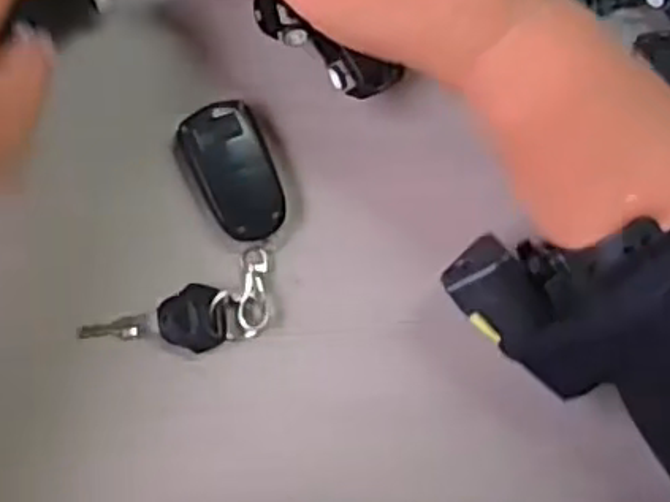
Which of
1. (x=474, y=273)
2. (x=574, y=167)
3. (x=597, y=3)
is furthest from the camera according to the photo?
(x=597, y=3)

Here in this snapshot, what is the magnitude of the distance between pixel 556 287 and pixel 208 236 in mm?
143

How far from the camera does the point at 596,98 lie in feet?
1.047

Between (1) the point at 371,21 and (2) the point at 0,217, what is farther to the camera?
(2) the point at 0,217

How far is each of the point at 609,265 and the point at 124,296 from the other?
191 mm

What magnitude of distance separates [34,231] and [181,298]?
0.065m

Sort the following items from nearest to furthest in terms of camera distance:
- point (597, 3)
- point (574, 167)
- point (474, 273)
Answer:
point (574, 167) < point (474, 273) < point (597, 3)

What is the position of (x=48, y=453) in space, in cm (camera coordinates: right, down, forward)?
(-11.6, 8.2, 36.9)

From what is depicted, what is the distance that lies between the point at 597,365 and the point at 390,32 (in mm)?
158

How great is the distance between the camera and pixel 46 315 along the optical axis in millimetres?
371

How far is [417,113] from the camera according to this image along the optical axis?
404mm

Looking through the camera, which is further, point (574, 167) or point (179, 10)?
point (179, 10)

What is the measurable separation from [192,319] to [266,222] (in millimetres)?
50

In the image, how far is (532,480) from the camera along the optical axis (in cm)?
42.7

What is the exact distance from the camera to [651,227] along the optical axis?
1.079 feet

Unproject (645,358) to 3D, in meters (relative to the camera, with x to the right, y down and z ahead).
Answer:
(0.121, 0.042, 0.366)

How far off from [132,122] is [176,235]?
5.0 cm

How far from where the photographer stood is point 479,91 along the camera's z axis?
0.324 meters

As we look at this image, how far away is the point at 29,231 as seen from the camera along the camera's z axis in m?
0.368

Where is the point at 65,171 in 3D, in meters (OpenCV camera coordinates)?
(-0.109, -0.032, 0.371)

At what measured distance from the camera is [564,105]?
1.038 feet

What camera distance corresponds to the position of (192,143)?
0.377 m

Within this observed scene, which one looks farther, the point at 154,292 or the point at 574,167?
the point at 154,292
